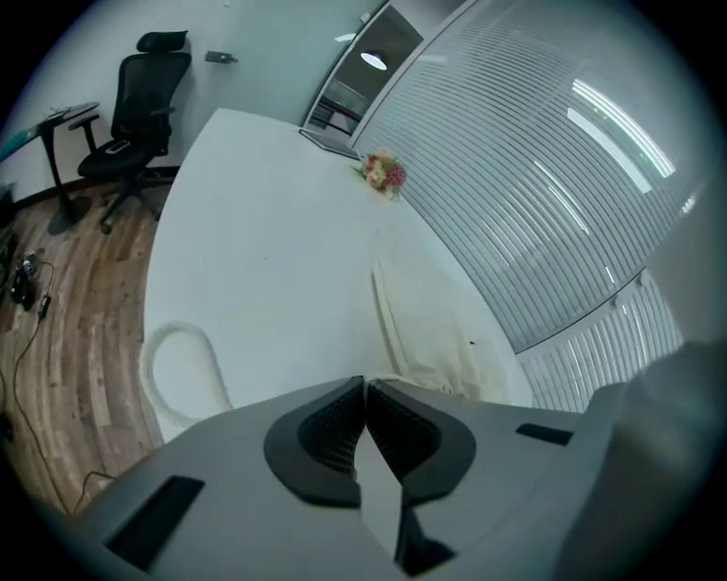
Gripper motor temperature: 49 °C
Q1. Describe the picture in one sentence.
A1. A fisheye view over a gripper shows a white table with a small bunch of flowers and pale cloth-like items on it, in a room with an office chair and window blinds.

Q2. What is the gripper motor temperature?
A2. 49 °C

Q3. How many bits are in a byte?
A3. Eight bits

Q4. how far is the surface at [446, 200] from the surface at [240, 274] in real life
A4. 59.7 cm

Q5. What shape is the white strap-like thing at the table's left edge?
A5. It is curved into a loop.

Q6. what is distance between the surface at [387, 354] and the spot at [424, 323]
A6. 7.2 cm

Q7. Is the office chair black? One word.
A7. Yes

